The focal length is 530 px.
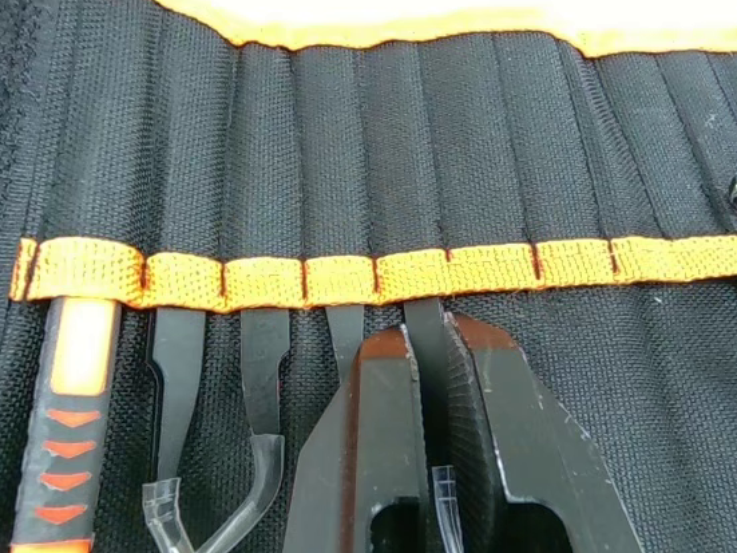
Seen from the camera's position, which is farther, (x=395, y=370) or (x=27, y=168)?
(x=27, y=168)

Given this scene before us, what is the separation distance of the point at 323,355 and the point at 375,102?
2.52 inches

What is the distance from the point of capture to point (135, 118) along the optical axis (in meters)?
0.105

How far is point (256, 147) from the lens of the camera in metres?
0.114

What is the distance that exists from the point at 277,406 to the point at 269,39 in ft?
0.295

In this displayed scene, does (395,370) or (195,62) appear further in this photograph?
(195,62)

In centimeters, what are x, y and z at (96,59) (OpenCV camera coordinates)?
(-5.5, -4.4, 10.8)

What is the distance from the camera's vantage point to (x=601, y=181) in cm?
11.7

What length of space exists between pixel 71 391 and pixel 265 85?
80 mm

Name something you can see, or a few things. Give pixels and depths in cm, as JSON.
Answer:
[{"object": "tweezer", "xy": [423, 327], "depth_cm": 9.7}]

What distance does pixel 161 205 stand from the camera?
0.101m

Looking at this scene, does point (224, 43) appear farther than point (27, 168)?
Yes

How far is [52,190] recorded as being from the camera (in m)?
0.096

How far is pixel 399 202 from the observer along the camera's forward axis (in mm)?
112

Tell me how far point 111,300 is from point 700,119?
0.470 feet

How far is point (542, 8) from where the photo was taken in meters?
0.138

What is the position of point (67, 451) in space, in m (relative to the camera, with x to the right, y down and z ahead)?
(-0.045, 0.026, 0.078)

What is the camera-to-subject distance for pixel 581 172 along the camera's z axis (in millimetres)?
117
